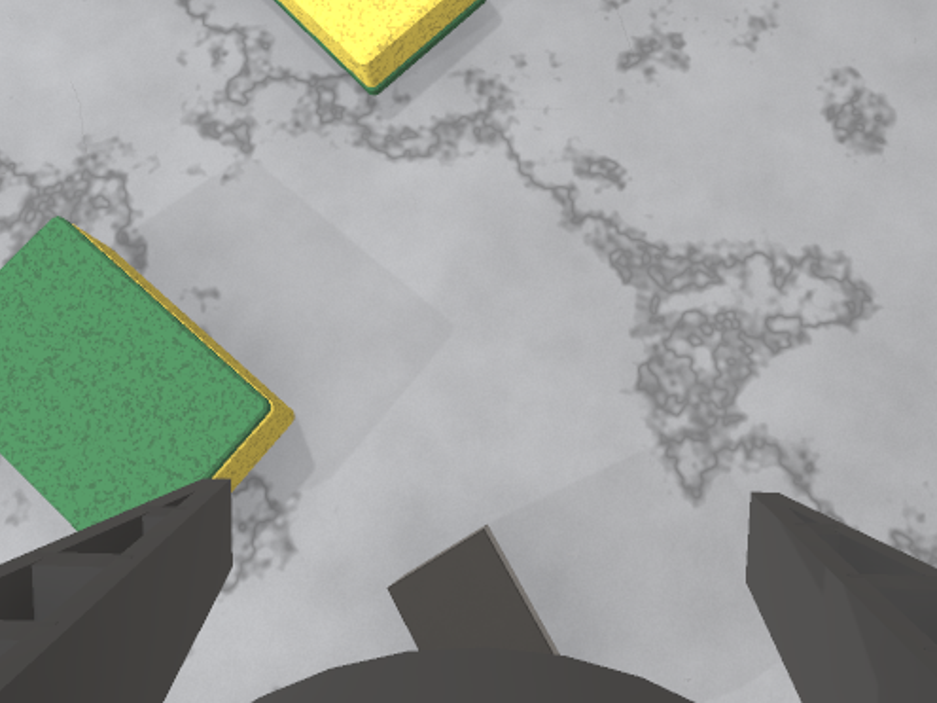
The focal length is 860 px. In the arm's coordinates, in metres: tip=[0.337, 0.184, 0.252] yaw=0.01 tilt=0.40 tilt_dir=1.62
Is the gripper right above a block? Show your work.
Block: pixel (470, 601)
Going straight down, the gripper lands at: (497, 512)
Gap right in the image ≈ -0.006 m
Gap up in the image ≈ -0.023 m
Image right, in the arm's axes = (cos(yaw), sin(yaw)) = (cos(0.01), sin(0.01)) = (1.000, 0.010)
Image up, in the arm's axes = (-sin(yaw), cos(yaw)) = (-0.010, 1.000)
Move = gap right · image right + gap up · image up = -0.006 · (1.000, 0.010) + (-0.023) · (-0.010, 1.000) = (-0.006, -0.023) m
Target = tip + move = (0.337, 0.184) + (-0.006, -0.023) = (0.331, 0.161) m
Length of the move = √((-0.006)² + (-0.023)²) = 0.024 m
Lined up (within 0.02 m)? 0.024 ≥ 0.02, so no
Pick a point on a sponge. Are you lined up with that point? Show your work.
Sponge: pixel (97, 381)
Going straight down, the gripper lands at: (497, 512)
Gap right in the image ≈ -0.124 m
Gap up in the image ≈ 0.036 m
Image right, in the arm's axes = (cos(yaw), sin(yaw)) = (cos(0.01), sin(0.01)) = (1.000, 0.010)
Image up, in the arm's axes = (-sin(yaw), cos(yaw)) = (-0.010, 1.000)
Move = gap right · image right + gap up · image up = -0.124 · (1.000, 0.010) + 0.036 · (-0.010, 1.000) = (-0.124, 0.035) m
Target = tip + move = (0.337, 0.184) + (-0.124, 0.035) = (0.213, 0.219) m
Length of the move = √((-0.124)² + 0.035²) = 0.129 m
Lined up (within 0.02 m)? 0.129 ≥ 0.02, so no
